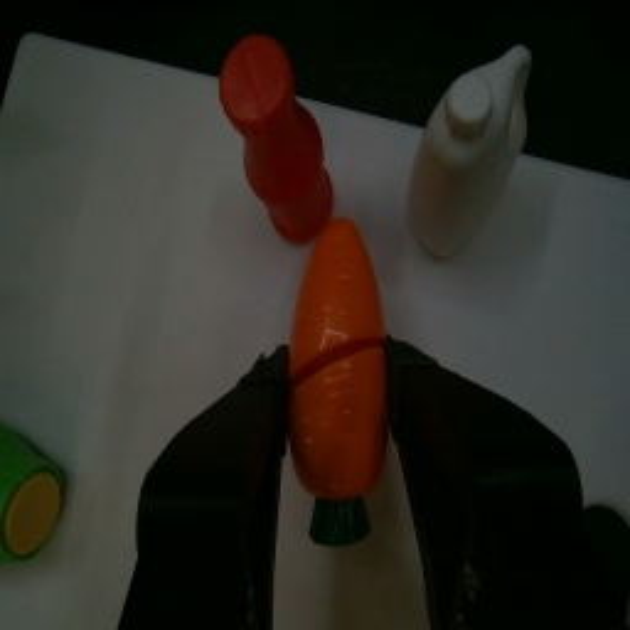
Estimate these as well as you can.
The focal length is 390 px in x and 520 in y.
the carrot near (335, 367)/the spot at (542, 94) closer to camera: the carrot near (335, 367)
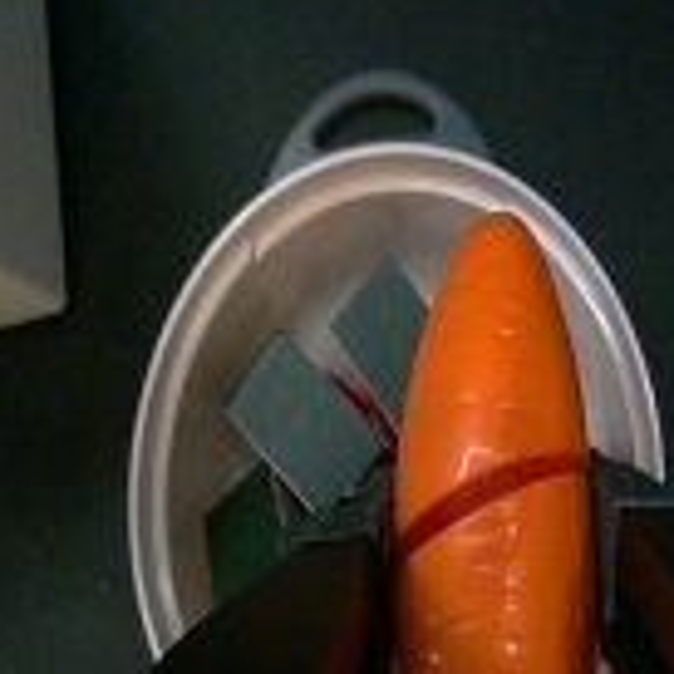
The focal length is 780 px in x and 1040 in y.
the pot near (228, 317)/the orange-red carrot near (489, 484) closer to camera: the orange-red carrot
